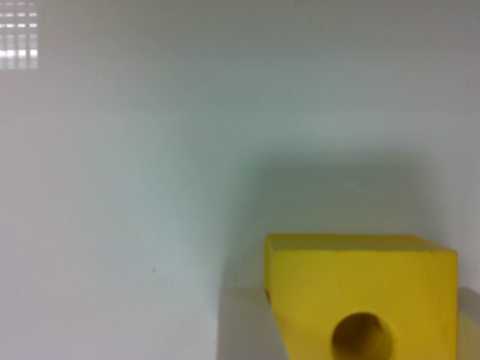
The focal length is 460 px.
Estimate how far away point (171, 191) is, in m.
0.15
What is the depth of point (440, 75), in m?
0.15
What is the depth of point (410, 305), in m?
0.12
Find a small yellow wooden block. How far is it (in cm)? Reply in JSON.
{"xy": [353, 296], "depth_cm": 12.2}
